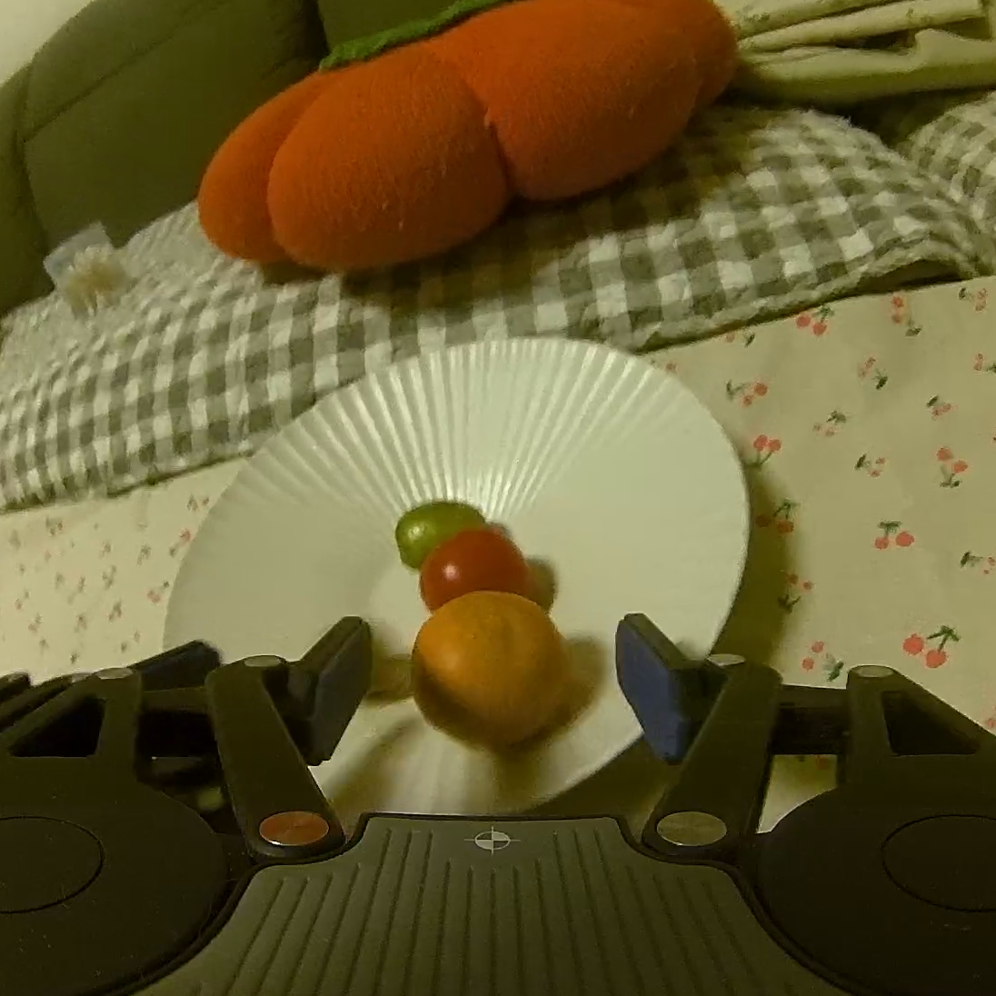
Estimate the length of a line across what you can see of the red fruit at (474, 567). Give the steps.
Physical span: about 3.6 cm
Edges: (420, 573), (526, 562)
Span in the image = sqrt((526 - 420)^2 + (573 - 562)^2) = 107 px
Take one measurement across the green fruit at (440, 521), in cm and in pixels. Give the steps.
Physical span: about 3.0 cm
Edges: (398, 550), (466, 504)
Span in the image = sqrt((466 - 398)^2 + (550 - 504)^2) = 82 px
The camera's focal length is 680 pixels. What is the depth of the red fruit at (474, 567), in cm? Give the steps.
Distance from the camera = focal length * physical span / span in the image = 680 * 3.6 / 107 = 22.9 cm
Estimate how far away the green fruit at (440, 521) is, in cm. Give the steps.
Distance from the camera = focal length * physical span / span in the image = 680 * 3.0 / 82 = 24.9 cm
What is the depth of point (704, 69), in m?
0.315
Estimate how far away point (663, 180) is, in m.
0.340
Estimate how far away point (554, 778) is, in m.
0.151
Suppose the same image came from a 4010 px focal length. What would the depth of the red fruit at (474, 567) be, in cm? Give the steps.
Distance from the camera = focal length * physical span / span in the image = 4010 * 3.6 / 107 = 134.9 cm
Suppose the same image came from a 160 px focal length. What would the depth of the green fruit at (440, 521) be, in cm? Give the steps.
Distance from the camera = focal length * physical span / span in the image = 160 * 3.0 / 82 = 5.9 cm
